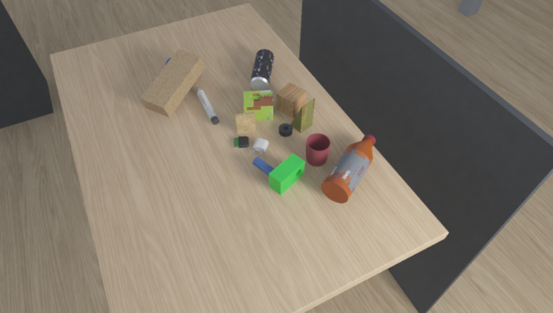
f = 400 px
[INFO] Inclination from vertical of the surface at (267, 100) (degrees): 90
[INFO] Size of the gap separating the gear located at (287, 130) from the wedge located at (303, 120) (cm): 0.8
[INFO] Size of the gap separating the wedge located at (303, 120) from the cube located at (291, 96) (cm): 1.2
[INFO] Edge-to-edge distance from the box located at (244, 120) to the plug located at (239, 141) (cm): 1.3
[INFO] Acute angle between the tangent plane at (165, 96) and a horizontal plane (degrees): 12
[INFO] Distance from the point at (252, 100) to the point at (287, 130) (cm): 11.7
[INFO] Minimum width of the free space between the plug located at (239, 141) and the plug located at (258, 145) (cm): 1.2
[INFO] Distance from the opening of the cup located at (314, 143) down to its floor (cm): 5.6
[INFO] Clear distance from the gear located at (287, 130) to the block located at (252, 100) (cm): 3.5
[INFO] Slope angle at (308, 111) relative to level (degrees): 90
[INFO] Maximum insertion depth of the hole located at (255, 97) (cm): 0.7
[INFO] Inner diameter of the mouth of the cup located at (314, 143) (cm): 5.2
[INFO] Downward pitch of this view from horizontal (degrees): 51
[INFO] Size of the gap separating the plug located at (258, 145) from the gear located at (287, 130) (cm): 4.3
